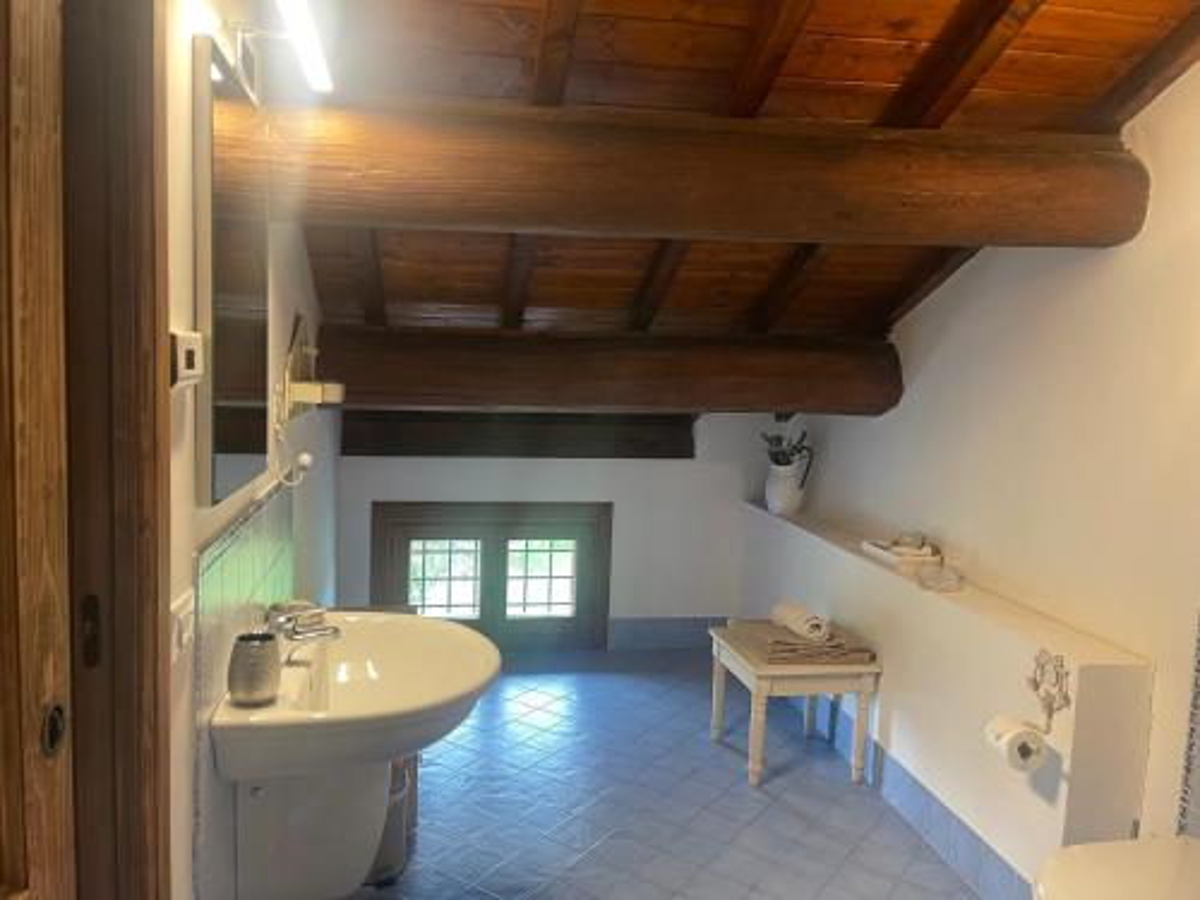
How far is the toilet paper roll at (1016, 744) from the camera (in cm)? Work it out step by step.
Edges: (986, 738), (1046, 738)
Actual size ≈ 15.4 cm
Size in pixels = 1046 − 986 = 60 px
Focal length ≈ 940 px
Depth = focal length × actual size / size in pixels = 940 × 15.4 / 60 = 241.3 cm
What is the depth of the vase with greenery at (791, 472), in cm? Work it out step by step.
Edges: (787, 435), (789, 516)
Actual size ≈ 37.7 cm
Size in pixels = √((789 − 787)² + (516 − 435)²) = 81 px
Depth = focal length × actual size / size in pixels = 940 × 37.7 / 81 = 437.5 cm
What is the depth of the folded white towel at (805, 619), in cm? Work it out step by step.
Edges: (771, 609), (831, 636)
Actual size ≈ 24.3 cm
Size in pixels = √((831 − 771)² + (636 − 609)²) = 66 px
Depth = focal length × actual size / size in pixels = 940 × 24.3 / 66 = 346.1 cm
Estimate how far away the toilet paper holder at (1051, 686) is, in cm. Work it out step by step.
Edges: (1046, 649), (1047, 734)
Actual size ≈ 21.9 cm
Size in pixels = √((1047 − 1046)² + (734 − 649)²) = 85 px
Depth = focal length × actual size / size in pixels = 940 × 21.9 / 85 = 242.2 cm
